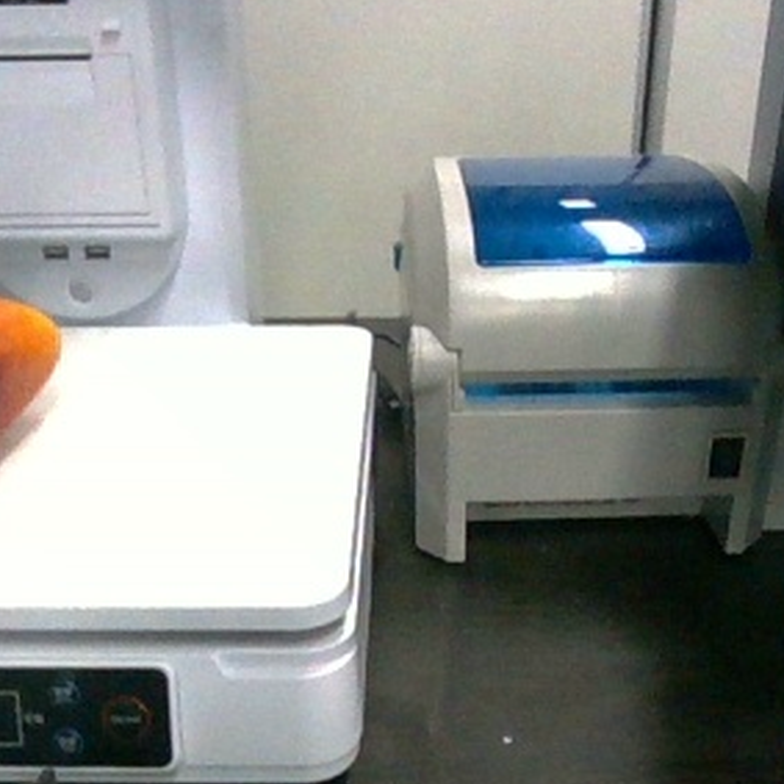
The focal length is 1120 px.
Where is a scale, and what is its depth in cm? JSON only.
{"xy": [84, 660], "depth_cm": 37.0}
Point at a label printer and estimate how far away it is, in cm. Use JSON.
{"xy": [594, 300], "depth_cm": 49.9}
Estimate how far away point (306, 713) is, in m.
0.38
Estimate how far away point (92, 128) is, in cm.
59.4
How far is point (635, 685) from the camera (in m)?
0.48
